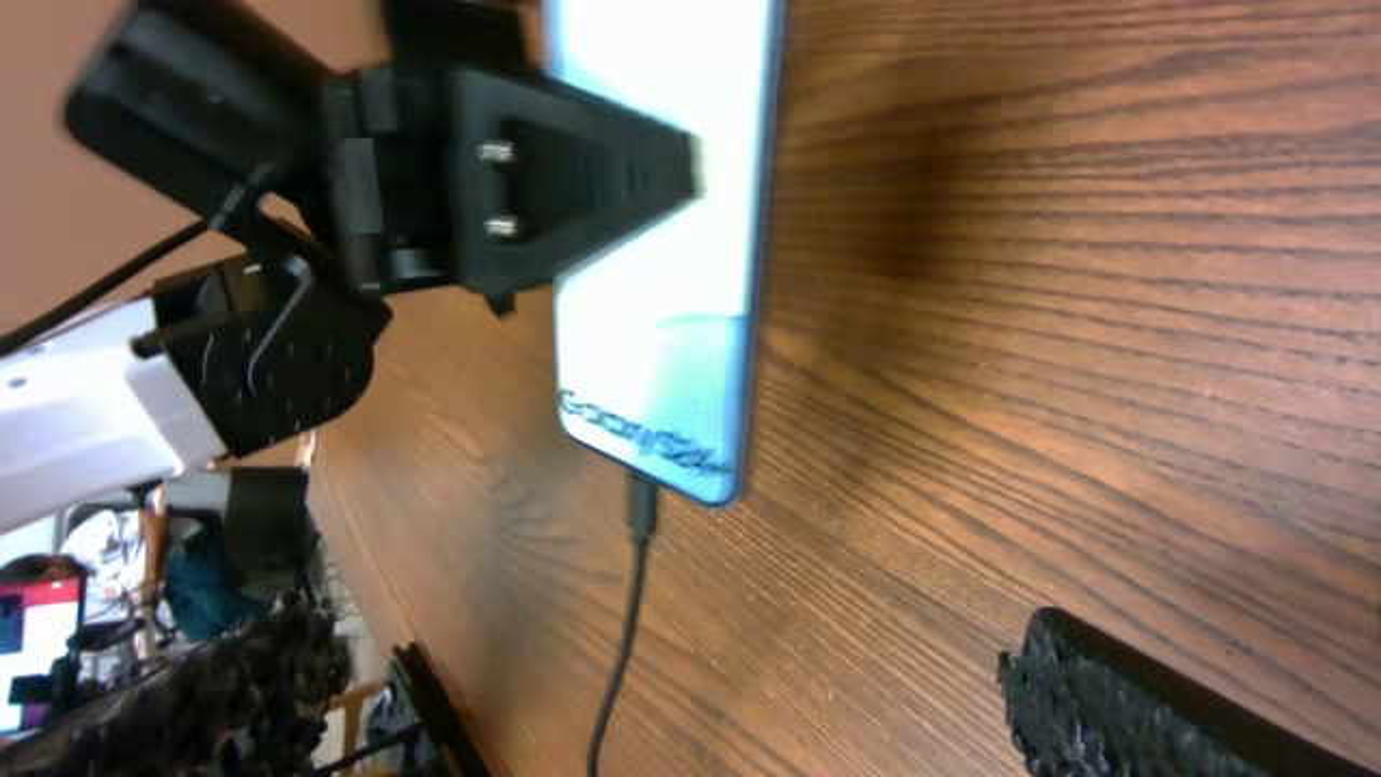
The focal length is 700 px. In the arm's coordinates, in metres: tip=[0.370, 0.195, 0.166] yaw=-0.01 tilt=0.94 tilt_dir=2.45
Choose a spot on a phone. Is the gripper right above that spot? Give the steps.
Phone: pixel (678, 57)
Spot straight below the gripper: (1101, 544)
Error right in the image: about -0.046 m
Error up in the image: about 0.122 m
Image right, in the arm's axes = (cos(yaw), sin(yaw)) = (cos(-0.01), sin(-0.01)) = (1.000, -0.010)
Image up, in the arm's axes = (-sin(yaw), cos(yaw)) = (0.010, 1.000)
Move = error right * image right + error up * image up = -0.046 * (1.000, -0.010) + 0.122 * (0.010, 1.000) = (-0.045, 0.122) m
New position = tip + move = (0.370, 0.195) + (-0.045, 0.122) = (0.325, 0.317) m
Distance to move = sqrt((-0.045)^2 + 0.122^2) = 0.130 m
Lined up (within 0.02 m)? 0.130 >= 0.02, so no
